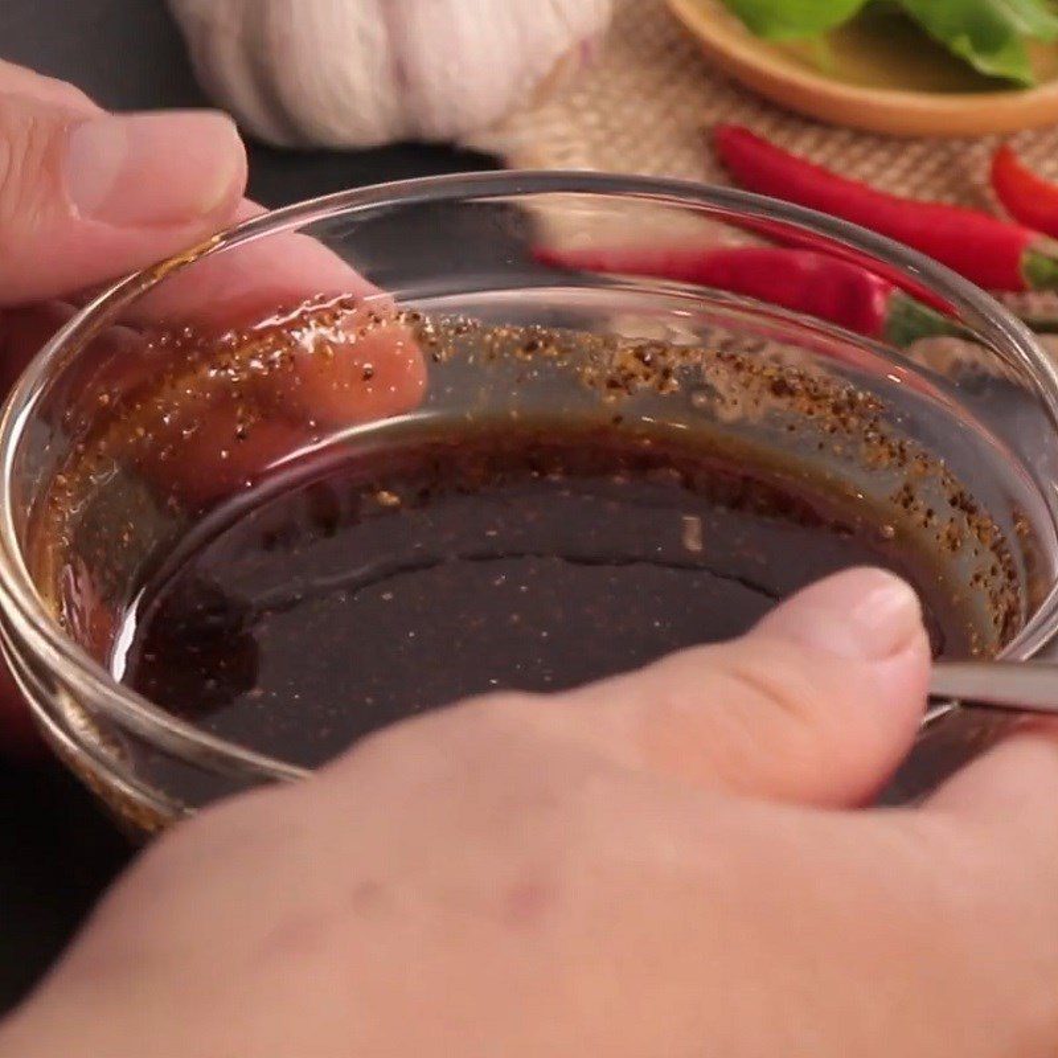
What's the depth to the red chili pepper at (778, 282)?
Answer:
Roughly 37.7cm
